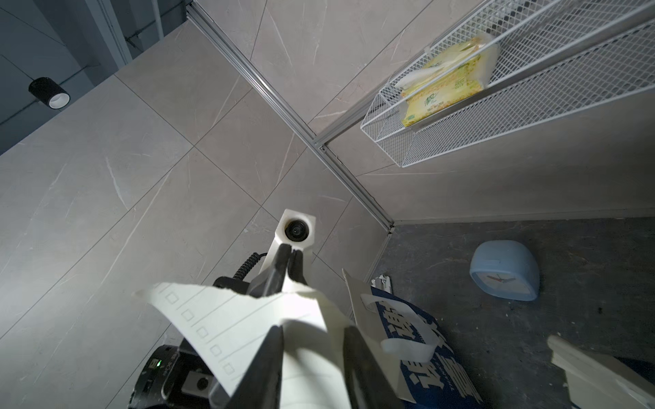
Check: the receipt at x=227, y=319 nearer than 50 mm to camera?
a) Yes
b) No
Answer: b
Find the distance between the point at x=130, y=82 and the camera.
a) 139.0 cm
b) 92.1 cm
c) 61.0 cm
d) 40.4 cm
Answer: c
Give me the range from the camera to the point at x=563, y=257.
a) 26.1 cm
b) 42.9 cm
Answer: b
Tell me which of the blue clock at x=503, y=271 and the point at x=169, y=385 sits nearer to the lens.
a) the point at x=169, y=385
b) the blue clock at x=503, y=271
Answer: a
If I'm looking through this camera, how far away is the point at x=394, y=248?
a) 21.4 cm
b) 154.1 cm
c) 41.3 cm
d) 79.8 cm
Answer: d
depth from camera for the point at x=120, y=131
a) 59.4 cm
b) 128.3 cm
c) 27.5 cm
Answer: a
